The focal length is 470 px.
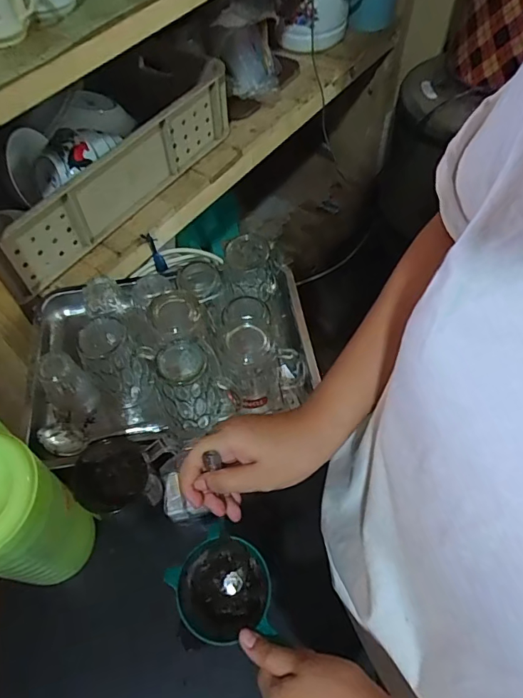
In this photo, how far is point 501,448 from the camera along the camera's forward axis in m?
0.202

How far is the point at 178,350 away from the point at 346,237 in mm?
1127

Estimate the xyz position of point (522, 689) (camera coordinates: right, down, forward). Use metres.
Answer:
(0.102, 0.134, 0.194)

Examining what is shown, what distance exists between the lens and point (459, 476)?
8.63 inches

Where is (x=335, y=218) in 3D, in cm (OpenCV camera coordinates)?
(23.1, -42.3, 155.6)

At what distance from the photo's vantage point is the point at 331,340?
1588 millimetres

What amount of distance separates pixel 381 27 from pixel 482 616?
55.03 inches

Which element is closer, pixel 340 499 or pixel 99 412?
pixel 340 499

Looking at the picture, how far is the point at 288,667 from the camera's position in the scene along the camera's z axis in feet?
1.178

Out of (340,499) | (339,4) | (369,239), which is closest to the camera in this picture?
(340,499)

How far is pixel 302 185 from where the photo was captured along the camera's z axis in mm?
1677

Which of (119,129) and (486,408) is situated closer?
(486,408)

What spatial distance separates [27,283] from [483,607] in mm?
752

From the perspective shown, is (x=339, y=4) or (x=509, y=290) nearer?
(x=509, y=290)

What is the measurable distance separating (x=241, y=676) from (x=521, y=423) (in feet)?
1.421

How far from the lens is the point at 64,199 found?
0.720 meters

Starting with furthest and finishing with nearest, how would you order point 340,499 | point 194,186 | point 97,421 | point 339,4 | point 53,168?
point 339,4 → point 194,186 → point 53,168 → point 97,421 → point 340,499

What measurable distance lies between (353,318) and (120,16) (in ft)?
3.790

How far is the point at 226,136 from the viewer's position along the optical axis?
99.1 centimetres

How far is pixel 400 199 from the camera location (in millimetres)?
1410

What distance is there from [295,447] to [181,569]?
0.157m

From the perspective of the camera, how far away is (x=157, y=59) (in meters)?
0.979

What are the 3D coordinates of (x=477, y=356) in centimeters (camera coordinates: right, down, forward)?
(9.3, 0.3, 21.5)
